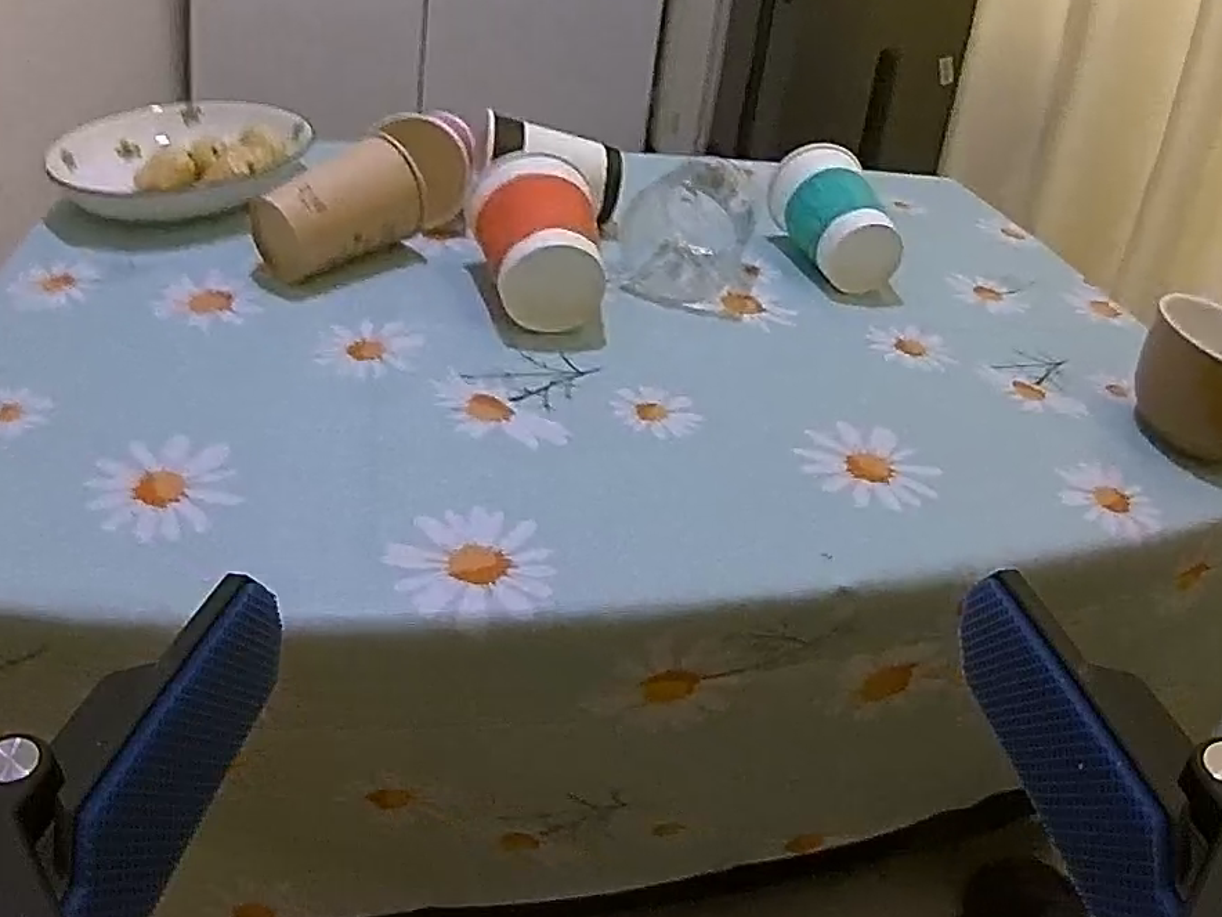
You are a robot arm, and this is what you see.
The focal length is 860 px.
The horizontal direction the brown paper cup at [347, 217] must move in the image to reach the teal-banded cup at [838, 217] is right.
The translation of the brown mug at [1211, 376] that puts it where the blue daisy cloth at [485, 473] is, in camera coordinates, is 37.8 cm to the left, 3.5 cm down and 4.1 cm back.
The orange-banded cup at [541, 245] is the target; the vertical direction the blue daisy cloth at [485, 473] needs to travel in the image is up.
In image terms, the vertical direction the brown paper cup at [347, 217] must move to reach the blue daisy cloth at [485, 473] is down.
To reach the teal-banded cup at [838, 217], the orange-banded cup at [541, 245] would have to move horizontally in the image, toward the right.
